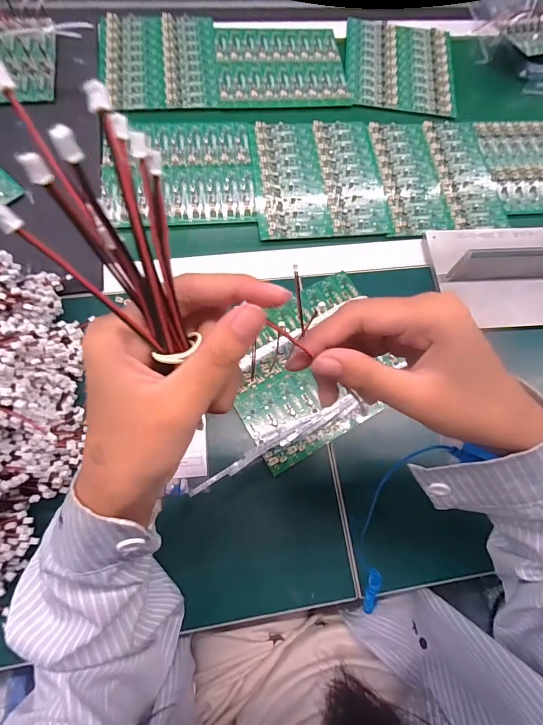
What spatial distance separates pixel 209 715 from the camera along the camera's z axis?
0.395m

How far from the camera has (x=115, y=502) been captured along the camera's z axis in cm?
16.5

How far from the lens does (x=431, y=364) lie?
17.9 cm

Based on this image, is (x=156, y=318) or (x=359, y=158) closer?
(x=156, y=318)

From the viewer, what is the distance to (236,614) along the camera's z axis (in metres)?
0.345

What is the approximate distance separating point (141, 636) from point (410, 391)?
0.250 meters

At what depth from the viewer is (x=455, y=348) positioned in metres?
0.177

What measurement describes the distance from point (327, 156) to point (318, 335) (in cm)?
44.1

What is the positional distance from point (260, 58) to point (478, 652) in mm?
760

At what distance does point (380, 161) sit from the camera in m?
0.527

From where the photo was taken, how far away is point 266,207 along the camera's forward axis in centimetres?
49.2

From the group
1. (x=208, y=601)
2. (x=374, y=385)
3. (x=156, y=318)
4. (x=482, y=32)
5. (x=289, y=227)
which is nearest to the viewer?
(x=156, y=318)

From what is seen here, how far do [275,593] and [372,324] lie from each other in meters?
0.295

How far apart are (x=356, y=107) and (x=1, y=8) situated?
0.519 meters

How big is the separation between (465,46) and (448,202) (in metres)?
0.367

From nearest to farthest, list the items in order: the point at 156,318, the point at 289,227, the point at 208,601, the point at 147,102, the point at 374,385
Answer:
the point at 156,318, the point at 374,385, the point at 208,601, the point at 289,227, the point at 147,102

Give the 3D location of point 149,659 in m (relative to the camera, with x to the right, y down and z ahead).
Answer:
(-0.097, 0.235, 0.300)

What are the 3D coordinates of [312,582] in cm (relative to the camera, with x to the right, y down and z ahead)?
(3.9, 21.0, 36.2)

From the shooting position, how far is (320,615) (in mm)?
475

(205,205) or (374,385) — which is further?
(205,205)

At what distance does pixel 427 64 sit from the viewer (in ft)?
1.951

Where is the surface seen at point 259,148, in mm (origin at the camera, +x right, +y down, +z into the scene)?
(-16, -294, 522)

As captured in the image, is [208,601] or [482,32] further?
[482,32]
